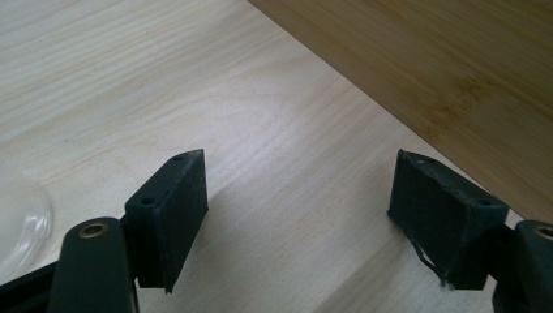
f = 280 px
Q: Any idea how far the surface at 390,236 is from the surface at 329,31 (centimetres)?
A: 9.1 centimetres
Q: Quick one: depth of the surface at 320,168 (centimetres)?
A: 11.2 centimetres
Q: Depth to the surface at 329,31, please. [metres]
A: 0.128 metres
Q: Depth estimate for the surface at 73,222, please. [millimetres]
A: 102 millimetres
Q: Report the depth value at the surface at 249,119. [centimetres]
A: 12.4 centimetres
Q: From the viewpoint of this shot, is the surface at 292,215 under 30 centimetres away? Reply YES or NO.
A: YES
